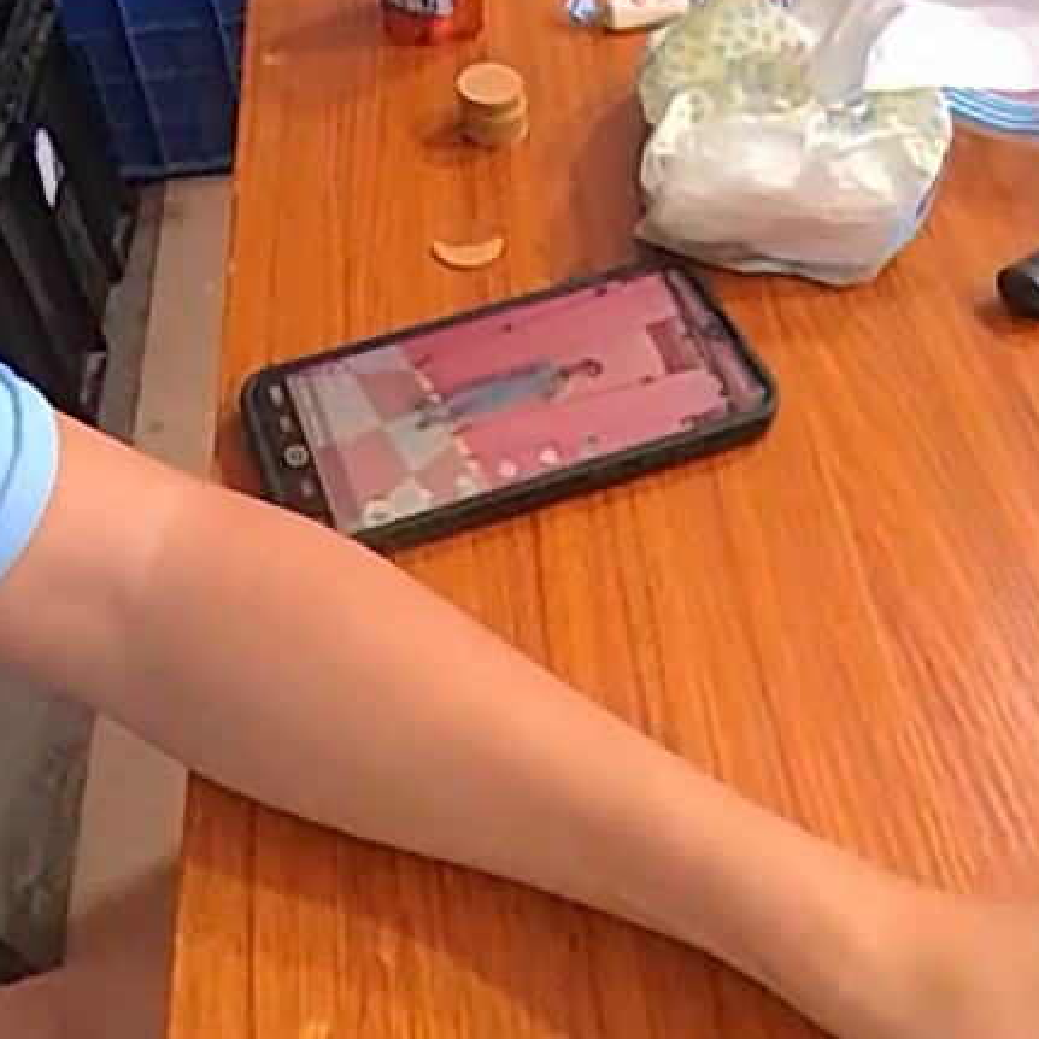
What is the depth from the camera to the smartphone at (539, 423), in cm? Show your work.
Opposite edges: (260, 480), (745, 342)
Real size parallel to the image plane ≈ 16.4 cm
Size in the image = √((745 - 260)² + (480 - 342)²) = 504 px
Focal length ≈ 1400 px
Distance = focal length × real size / size in the image = 1400 × 16.4 / 504 = 45.6 cm
